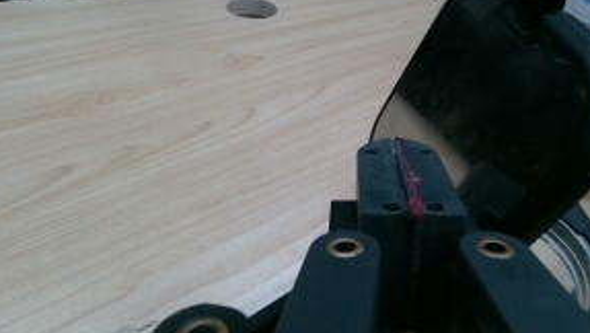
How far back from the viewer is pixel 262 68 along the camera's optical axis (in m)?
0.365

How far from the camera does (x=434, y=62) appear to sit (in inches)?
5.57

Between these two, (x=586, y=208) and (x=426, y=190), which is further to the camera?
(x=586, y=208)

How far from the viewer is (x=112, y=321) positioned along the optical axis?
202 millimetres

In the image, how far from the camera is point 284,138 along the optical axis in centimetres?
30.0

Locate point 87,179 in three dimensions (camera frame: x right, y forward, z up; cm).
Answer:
(-11.3, 26.2, -0.7)

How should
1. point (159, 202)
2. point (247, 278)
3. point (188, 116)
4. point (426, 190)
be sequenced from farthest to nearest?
1. point (188, 116)
2. point (159, 202)
3. point (247, 278)
4. point (426, 190)

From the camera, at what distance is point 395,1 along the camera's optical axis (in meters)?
0.505

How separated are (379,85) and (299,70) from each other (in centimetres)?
6.7

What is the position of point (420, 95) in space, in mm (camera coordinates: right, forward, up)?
(44, 151, 25)

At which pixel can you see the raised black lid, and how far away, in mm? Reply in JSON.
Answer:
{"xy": [512, 101], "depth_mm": 92}

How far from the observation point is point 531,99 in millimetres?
87

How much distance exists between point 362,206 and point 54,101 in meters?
0.290

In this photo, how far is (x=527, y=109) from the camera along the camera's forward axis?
0.088 metres

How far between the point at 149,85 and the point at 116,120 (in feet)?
0.148

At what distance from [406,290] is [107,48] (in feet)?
1.158

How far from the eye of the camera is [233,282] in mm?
218

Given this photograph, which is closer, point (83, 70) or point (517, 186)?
point (517, 186)
